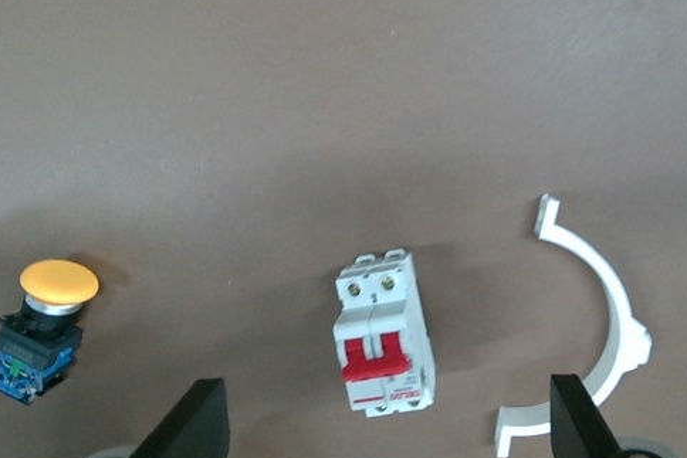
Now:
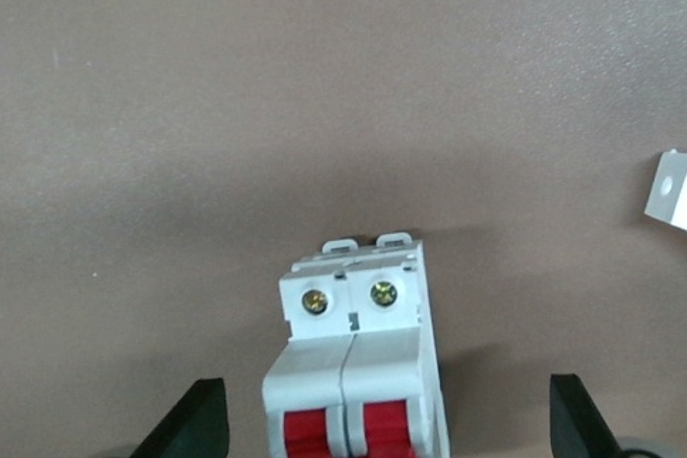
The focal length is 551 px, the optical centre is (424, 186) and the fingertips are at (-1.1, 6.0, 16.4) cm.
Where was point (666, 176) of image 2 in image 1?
[541, 209]
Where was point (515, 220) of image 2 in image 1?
[462, 238]
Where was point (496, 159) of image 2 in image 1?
[449, 204]
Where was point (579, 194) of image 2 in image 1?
[497, 221]
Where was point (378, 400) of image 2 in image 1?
[386, 332]
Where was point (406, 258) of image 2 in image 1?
[399, 264]
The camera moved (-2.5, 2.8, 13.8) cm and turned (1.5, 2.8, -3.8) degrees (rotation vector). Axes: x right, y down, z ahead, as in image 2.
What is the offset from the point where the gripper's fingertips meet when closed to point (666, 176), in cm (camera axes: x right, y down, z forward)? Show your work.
Match in image 1: (541, 209)
Lens distortion: small
Corrected for the turn = (541, 209) rotated by (-1.5, -2.8, 3.8) degrees = (511, 230)
Shift in x = 511 - 666 = -155 px
Pixels from centre = 511 - 424 = 87 px
Depth = (focal length * move right - pixels from centre * move ahead) / shift = (551 * (-2.5) - 87 * 13.8) / (-155) = (-1377.5 - 1200.6) / (-155) = -2578.1 / (-155) = 16.6 cm
Right of the camera = (x - centre x) * depth / focal length = (666 - 424) * 16.6 / 551 = 7.3 cm
Down from the camera = (y - centre y) * depth / focal length = (176 - 186) * 16.6 / 551 = -0.3 cm
From the fingertips = (right, down, depth) - fingertips = (7.3, -0.3, 16.6) - (-1.1, 6.0, 16.4) = (8.4, -6.3, 0.2) cm
Would closing now pinch that exact spot? no
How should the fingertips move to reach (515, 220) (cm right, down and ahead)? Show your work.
Match in image 1: (462, 238)
Lens distortion: small
Corrected for the turn = (462, 238) rotated by (-1.5, -2.8, 3.8) degrees = (431, 254)
Shift in x = 431 - 515 = -84 px
Pixels from centre = 431 - 424 = 7 px
Depth = (focal length * move right - pixels from centre * move ahead) / shift = (551 * (-2.5) - 7 * 13.8) / (-84) = (-1377.5 - 96.6) / (-84) = -1474.1 / (-84) = 17.5 cm
Right of the camera = (x - centre x) * depth / focal length = (515 - 424) * 17.5 / 551 = 2.9 cm
Down from the camera = (y - centre y) * depth / focal length = (220 - 186) * 17.5 / 551 = 1.1 cm
From the fingertips = (right, down, depth) - fingertips = (2.9, 1.1, 17.5) - (-1.1, 6.0, 16.4) = (4.0, -4.9, 1.1) cm
Would closing now pinch that exact spot? no
